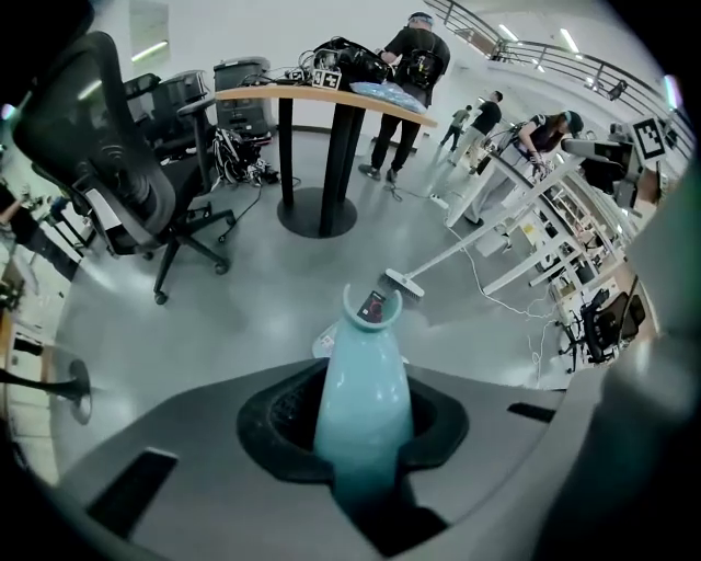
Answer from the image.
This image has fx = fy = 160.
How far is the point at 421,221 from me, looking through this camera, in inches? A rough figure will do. Looks like 54 inches.
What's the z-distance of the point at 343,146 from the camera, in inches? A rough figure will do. Close to 23 inches.
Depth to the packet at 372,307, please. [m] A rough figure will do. 0.88 meters or so.
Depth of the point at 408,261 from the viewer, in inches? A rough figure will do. It's about 43 inches away.
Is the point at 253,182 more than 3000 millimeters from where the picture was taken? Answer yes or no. no
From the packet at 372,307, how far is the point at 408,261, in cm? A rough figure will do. ~45 centimeters
